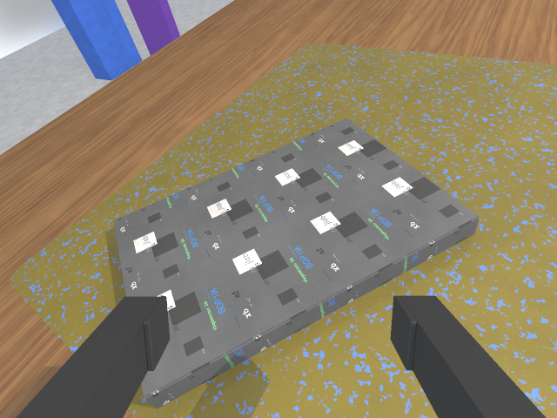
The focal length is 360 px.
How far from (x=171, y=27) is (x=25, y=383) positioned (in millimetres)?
2602

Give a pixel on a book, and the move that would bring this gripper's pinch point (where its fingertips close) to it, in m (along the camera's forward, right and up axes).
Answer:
(279, 247), offset (0.124, 0.000, 0.013)

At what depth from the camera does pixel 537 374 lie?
0.189 meters

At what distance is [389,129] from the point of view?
36.0 centimetres

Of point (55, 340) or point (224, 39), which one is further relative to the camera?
point (224, 39)

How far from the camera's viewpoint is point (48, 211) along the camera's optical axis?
1.217 feet

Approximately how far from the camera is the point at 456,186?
0.290 m

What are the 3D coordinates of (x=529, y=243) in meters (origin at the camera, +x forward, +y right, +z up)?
(0.243, 0.169, -0.023)

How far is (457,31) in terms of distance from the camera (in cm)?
48.2

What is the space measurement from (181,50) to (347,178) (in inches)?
18.70

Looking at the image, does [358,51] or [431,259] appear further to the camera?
[358,51]

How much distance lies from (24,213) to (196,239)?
22.3 cm

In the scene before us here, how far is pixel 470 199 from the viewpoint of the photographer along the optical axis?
27.8cm

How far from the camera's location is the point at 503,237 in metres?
0.250

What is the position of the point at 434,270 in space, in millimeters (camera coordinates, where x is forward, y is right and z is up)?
(242, 105, -41)

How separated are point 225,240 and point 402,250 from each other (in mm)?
126

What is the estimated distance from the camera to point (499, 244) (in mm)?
247

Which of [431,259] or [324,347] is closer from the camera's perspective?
[324,347]
